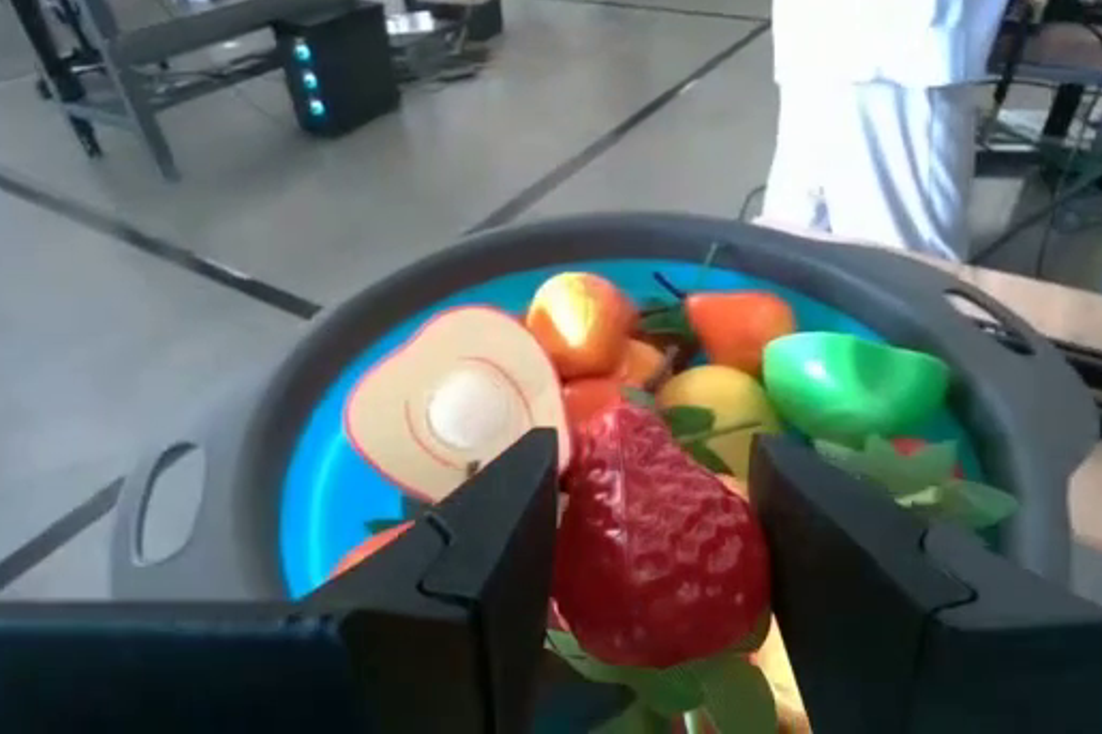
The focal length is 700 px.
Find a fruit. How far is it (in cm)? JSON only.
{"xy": [578, 317], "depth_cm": 20.4}
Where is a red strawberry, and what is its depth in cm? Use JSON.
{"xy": [660, 563], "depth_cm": 9.2}
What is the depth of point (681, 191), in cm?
263.2
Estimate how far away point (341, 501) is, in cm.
18.1
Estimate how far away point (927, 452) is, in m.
0.165
